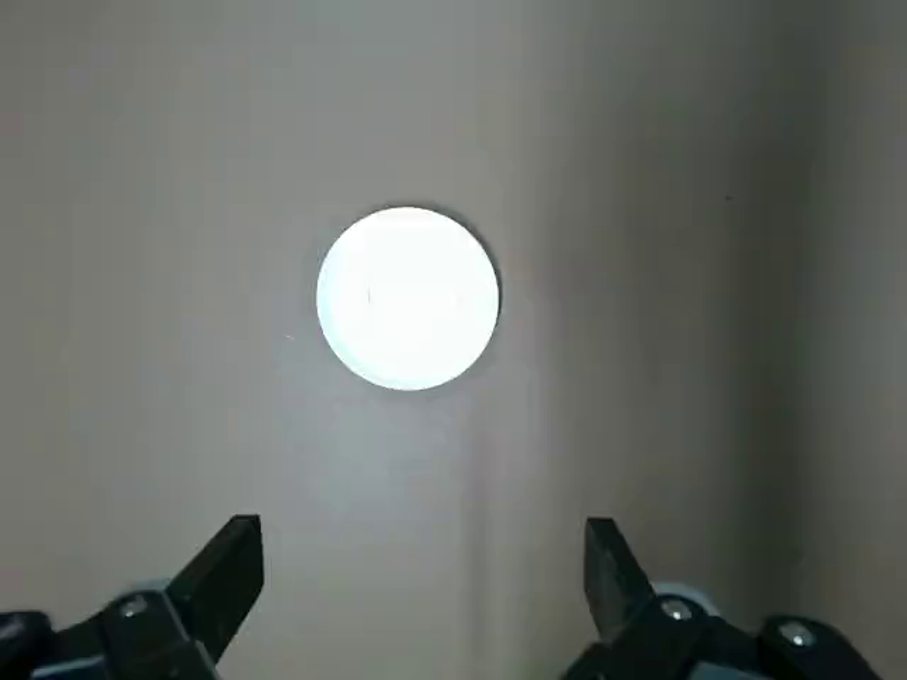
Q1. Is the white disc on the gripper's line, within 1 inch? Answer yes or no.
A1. No

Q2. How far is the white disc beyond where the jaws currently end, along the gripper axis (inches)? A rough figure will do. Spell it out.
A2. Seventeen inches

